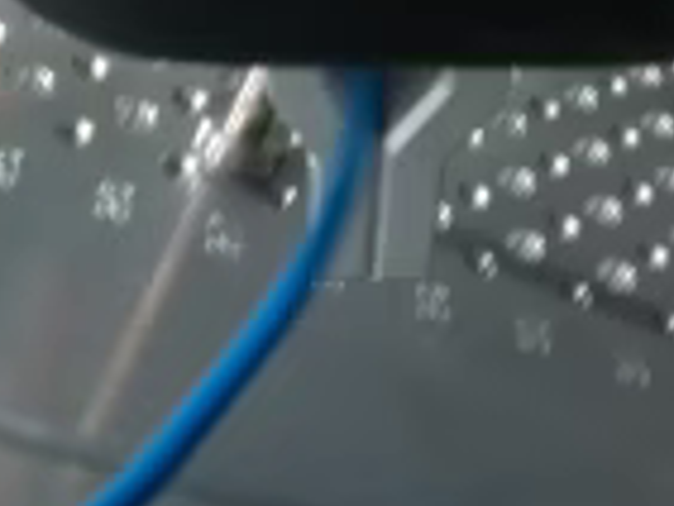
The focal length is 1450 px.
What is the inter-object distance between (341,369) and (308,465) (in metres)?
0.022

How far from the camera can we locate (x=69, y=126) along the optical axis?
255 mm

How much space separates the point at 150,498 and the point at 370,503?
0.036 metres

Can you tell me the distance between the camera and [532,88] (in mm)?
328

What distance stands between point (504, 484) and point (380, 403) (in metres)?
0.023

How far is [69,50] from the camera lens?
27.0cm

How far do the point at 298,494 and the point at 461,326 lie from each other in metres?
0.055

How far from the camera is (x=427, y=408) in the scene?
24.1 cm

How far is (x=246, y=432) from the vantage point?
22.1 cm

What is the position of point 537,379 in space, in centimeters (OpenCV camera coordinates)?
(3.5, 2.2, 25.7)

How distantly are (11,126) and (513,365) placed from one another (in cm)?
9.7

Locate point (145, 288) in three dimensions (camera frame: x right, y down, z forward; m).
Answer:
(-0.031, 0.006, 0.234)

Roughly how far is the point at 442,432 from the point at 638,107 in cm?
13.1

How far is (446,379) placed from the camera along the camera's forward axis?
24.8cm

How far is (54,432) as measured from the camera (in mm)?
207

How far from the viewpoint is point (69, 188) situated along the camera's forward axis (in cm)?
24.4

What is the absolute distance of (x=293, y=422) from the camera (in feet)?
0.745

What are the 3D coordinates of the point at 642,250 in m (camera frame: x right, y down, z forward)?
(0.062, -0.001, 0.300)
